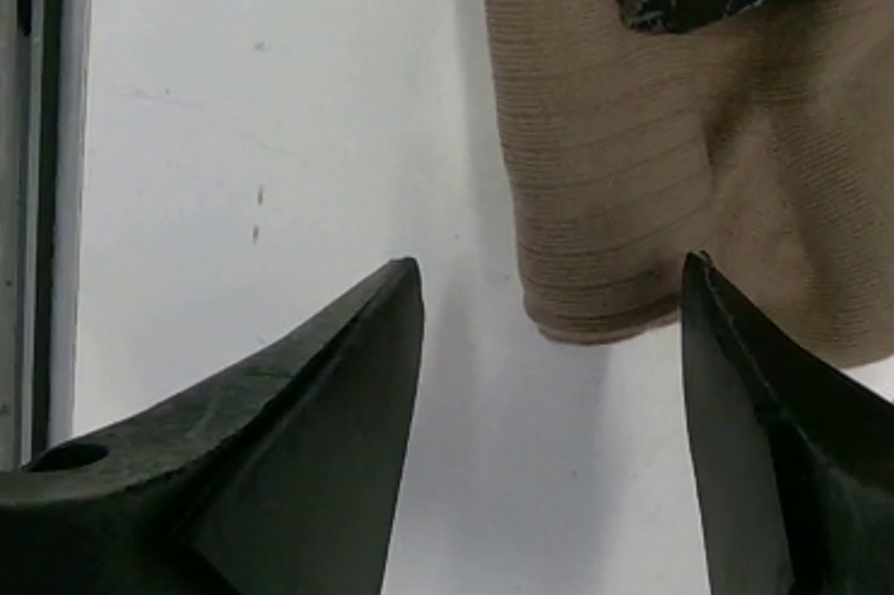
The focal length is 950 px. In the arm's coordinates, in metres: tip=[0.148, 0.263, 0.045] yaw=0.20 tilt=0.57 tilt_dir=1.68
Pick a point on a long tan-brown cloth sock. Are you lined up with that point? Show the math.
Long tan-brown cloth sock: at (815, 140)
Going straight down, the gripper lands at: (546, 247)
Gap right in the image ≈ 0.050 m
Gap up in the image ≈ 0.014 m
Image right, in the arm's axes = (cos(yaw), sin(yaw)) = (cos(0.20), sin(0.20)) = (0.980, 0.199)
Image up, in the arm's axes = (-sin(yaw), cos(yaw)) = (-0.199, 0.980)
Move = gap right × image right + gap up × image up = 0.050 × (0.980, 0.199) + 0.014 × (-0.199, 0.980) = (0.046, 0.024) m
New position = tip + move = (0.148, 0.263) + (0.046, 0.024) = (0.194, 0.287) m
Distance to move = √(0.046² + 0.024²) = 0.052 m
Lined up (within 0.02 m)? 0.052 ≥ 0.02, so no
